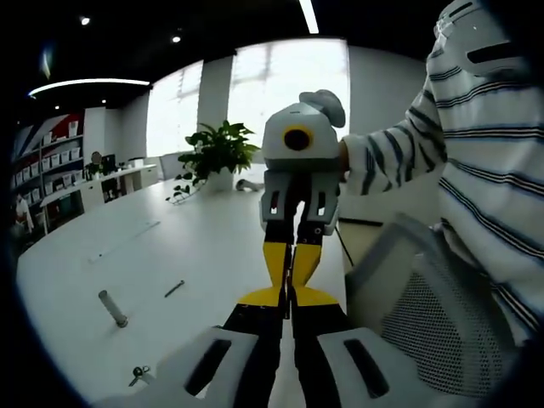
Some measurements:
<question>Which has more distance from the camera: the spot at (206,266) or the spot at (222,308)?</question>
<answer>The spot at (206,266)</answer>
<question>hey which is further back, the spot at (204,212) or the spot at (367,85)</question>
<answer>The spot at (367,85)</answer>
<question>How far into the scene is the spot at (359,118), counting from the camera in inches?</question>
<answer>78.5 inches</answer>
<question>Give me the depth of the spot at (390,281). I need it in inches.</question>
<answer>9.4 inches</answer>
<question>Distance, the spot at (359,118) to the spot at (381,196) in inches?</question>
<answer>43.0 inches</answer>
